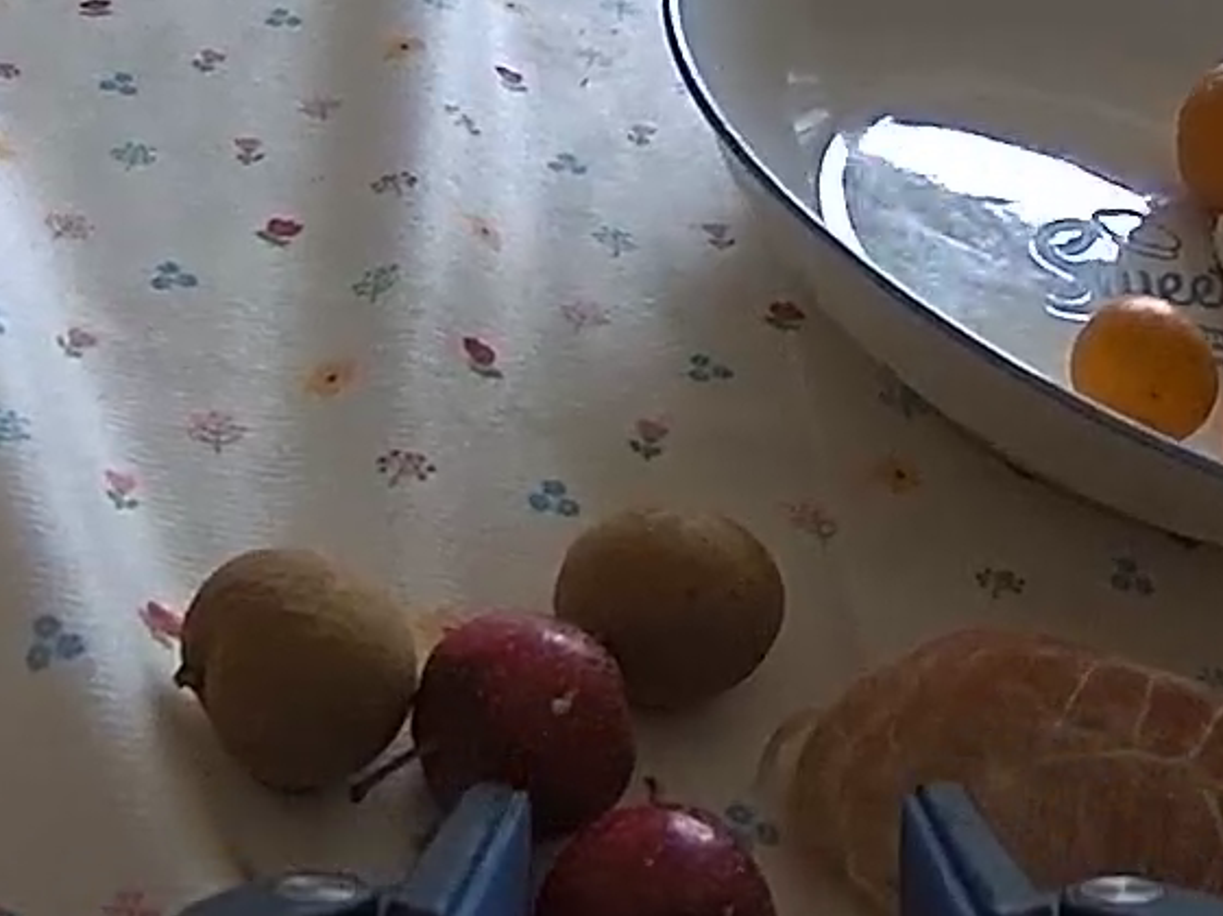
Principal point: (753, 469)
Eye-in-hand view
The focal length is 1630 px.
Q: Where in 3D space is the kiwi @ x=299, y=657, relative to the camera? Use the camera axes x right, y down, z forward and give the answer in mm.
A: (-46, 24, 171)
